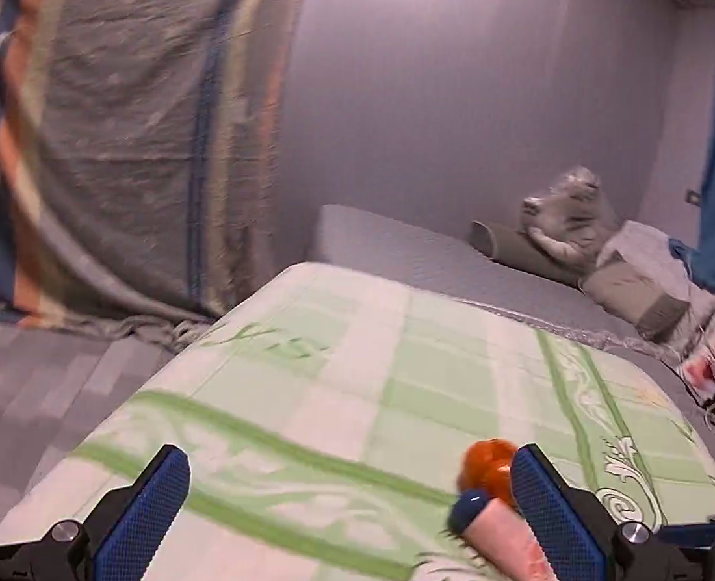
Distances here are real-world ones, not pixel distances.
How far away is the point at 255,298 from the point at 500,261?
1486 mm

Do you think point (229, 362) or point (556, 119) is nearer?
point (229, 362)

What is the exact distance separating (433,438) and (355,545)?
0.138 meters

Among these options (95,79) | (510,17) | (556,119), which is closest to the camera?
(95,79)

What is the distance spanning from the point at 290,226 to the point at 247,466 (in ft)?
5.647

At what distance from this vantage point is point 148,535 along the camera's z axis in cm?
7.3

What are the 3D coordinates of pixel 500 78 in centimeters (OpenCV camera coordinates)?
(71.0, -108.1, 172.3)

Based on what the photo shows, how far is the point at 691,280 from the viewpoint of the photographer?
1370 mm

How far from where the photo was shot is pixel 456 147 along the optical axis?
1843 mm

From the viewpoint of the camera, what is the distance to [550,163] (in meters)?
1.923

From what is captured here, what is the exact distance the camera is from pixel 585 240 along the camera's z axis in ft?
6.059

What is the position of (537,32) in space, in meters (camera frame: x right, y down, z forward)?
(0.935, -1.387, 1.631)

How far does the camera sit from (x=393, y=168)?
1852mm

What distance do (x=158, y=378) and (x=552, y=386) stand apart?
18.21 inches

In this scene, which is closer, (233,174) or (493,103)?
(233,174)

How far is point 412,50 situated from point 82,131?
4.720 feet

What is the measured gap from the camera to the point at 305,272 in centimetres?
63.3

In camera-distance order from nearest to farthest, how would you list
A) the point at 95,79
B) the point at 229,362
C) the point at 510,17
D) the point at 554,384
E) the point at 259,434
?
1. the point at 259,434
2. the point at 229,362
3. the point at 554,384
4. the point at 95,79
5. the point at 510,17

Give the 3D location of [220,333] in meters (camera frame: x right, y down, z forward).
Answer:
(-0.148, 0.045, 0.412)

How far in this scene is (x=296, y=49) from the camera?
1.570 meters

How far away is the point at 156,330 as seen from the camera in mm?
1310

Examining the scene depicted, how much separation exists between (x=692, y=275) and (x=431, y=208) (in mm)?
1350

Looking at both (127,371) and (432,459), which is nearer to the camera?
(432,459)
